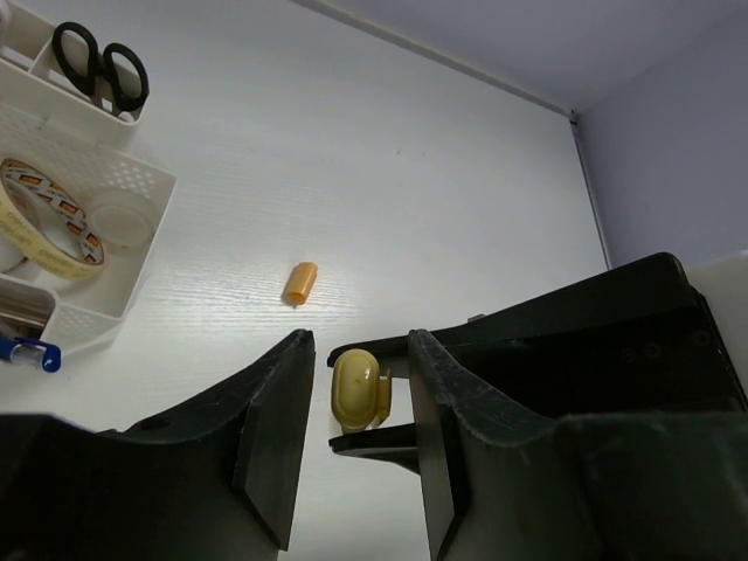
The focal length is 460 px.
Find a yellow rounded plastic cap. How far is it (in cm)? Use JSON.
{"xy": [362, 394], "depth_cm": 13.3}
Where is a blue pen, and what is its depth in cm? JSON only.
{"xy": [35, 353], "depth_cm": 21.5}
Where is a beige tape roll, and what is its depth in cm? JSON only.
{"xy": [16, 174], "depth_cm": 33.3}
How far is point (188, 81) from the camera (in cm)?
48.2
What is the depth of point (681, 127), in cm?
80.4
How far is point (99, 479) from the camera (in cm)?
4.3
